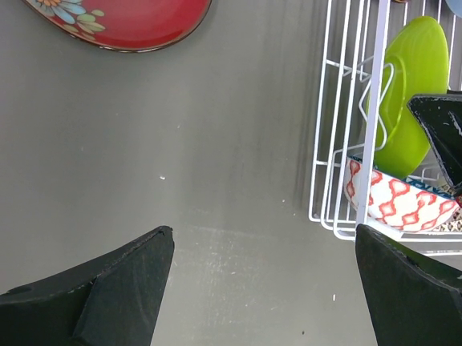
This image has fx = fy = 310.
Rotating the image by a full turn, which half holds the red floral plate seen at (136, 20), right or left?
left
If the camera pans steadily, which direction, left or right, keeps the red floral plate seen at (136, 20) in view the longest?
left
